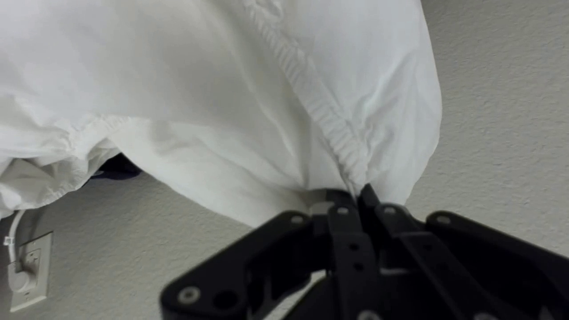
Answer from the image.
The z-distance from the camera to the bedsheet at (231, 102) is 15.2 cm.
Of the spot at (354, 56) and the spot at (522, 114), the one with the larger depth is the spot at (522, 114).
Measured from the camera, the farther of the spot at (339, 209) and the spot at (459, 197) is the spot at (459, 197).
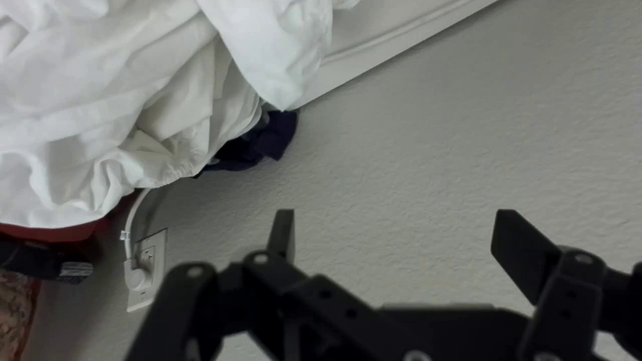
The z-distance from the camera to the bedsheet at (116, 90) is 28.8 cm.
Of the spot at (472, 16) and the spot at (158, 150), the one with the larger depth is the spot at (472, 16).
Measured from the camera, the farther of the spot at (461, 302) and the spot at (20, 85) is the spot at (461, 302).
